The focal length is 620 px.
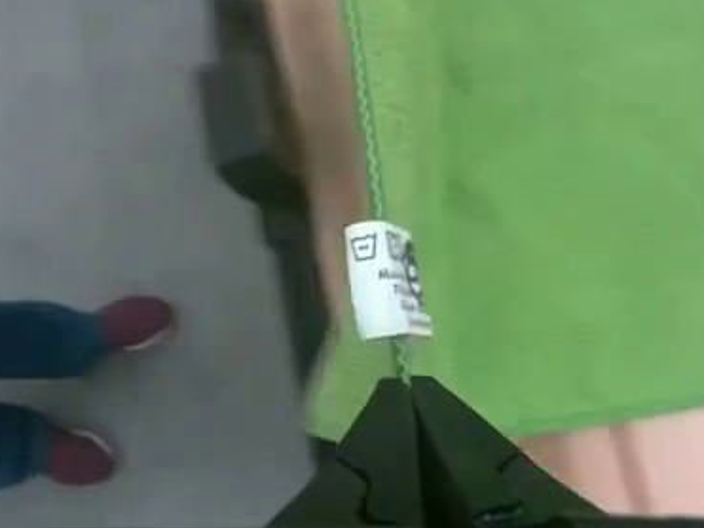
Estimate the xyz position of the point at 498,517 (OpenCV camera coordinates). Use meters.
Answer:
(0.014, 0.025, 0.060)

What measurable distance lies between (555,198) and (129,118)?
1.15 m

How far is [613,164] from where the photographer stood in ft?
0.84

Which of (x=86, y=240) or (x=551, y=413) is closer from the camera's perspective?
(x=551, y=413)

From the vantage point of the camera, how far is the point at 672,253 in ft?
0.81

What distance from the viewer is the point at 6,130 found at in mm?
1294

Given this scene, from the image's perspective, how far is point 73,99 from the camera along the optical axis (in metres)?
1.27

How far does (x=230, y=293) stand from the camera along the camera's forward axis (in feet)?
3.71

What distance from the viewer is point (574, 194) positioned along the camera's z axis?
0.843 ft

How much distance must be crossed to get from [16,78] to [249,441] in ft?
3.02

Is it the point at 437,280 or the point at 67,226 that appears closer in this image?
the point at 437,280

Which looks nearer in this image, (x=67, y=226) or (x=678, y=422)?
(x=678, y=422)

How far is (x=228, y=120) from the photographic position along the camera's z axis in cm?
23.9

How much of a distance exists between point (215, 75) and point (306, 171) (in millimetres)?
61

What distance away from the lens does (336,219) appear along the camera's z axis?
10.79 inches

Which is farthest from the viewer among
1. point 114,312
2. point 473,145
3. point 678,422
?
point 114,312

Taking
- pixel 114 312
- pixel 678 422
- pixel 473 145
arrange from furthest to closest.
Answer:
pixel 114 312 > pixel 473 145 > pixel 678 422

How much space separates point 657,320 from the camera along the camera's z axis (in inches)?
9.53

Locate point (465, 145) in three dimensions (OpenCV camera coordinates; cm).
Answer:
(4.9, -5.1, 27.0)

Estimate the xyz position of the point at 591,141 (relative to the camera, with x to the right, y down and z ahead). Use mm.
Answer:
(99, -50, 260)

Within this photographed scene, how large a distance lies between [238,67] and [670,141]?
17.5cm

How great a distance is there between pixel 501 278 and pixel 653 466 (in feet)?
0.30

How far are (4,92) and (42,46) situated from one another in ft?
0.41
